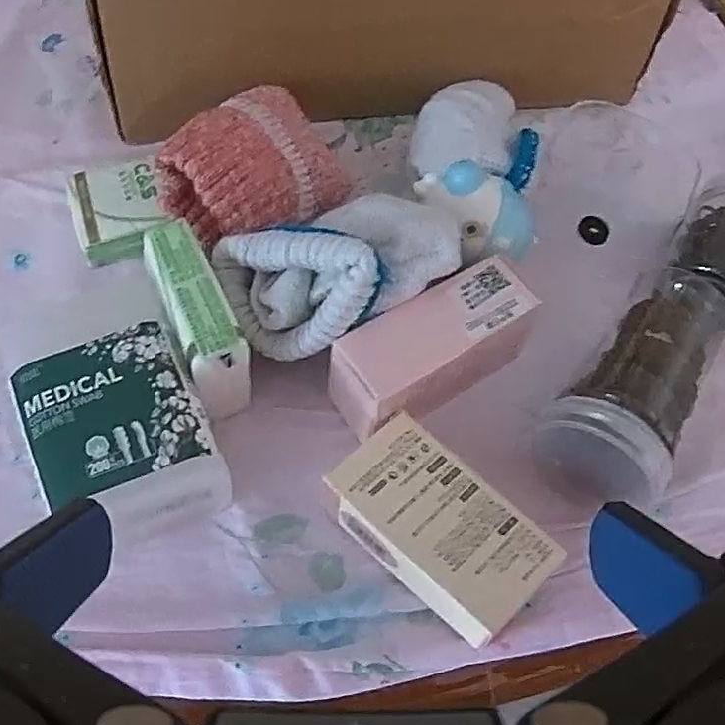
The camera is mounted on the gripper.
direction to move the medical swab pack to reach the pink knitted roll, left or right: right
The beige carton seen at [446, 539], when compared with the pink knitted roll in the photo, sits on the right.
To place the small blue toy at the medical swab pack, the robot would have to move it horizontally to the left in the image.
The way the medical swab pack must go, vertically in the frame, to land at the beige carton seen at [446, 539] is down.
